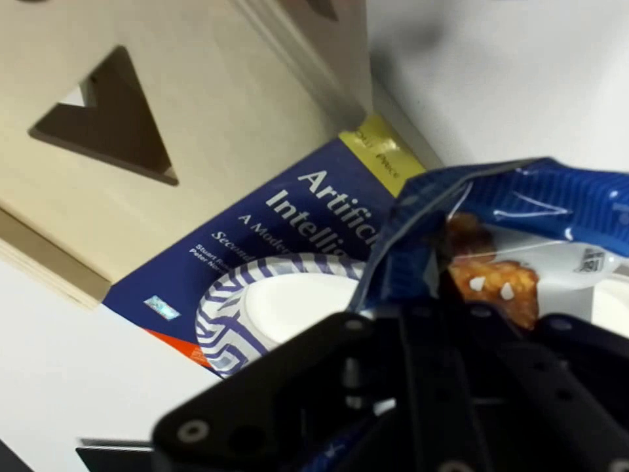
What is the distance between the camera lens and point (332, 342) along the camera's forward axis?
112 millimetres

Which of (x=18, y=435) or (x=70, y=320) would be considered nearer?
(x=70, y=320)

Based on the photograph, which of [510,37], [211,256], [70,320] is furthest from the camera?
[70,320]

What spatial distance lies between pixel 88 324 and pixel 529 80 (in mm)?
405

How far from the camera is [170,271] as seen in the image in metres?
0.31

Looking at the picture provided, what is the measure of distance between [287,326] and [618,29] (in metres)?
0.26

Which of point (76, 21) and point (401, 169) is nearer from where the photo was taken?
point (76, 21)

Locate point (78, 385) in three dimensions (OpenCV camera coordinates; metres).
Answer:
(-0.244, 0.155, 0.505)

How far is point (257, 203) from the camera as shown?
0.28m

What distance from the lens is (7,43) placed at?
14.3cm

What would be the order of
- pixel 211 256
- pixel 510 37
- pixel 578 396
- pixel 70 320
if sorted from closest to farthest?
pixel 578 396 < pixel 510 37 < pixel 211 256 < pixel 70 320

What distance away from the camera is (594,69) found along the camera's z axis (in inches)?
10.43

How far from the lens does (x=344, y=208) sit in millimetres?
277

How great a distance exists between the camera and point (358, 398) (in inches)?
4.86

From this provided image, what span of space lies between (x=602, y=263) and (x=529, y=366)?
0.07m

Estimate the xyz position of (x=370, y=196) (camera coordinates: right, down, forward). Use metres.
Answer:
(0.032, -0.023, 0.272)

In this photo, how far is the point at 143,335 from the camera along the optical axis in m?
0.45

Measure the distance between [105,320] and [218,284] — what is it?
0.22 metres

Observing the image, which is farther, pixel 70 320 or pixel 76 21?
pixel 70 320

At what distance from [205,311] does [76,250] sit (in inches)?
4.04

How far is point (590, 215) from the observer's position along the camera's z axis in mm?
144

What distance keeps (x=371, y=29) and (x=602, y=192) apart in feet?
0.54

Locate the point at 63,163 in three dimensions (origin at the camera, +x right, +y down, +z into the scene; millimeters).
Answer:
(-86, -25, 169)
